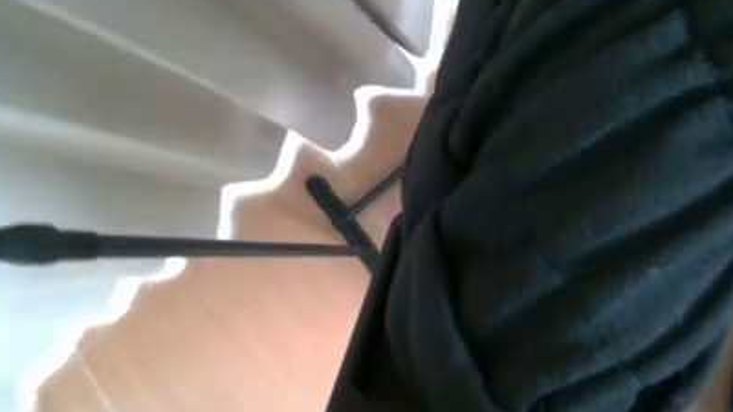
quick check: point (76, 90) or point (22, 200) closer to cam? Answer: point (76, 90)
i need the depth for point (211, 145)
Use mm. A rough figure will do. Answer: around 1138 mm
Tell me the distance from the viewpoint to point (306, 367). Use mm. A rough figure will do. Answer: around 1338 mm
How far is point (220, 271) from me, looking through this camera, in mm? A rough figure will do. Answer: around 1434 mm
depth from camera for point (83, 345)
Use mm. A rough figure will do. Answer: around 1576 mm
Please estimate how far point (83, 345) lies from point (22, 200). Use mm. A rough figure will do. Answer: around 782 mm
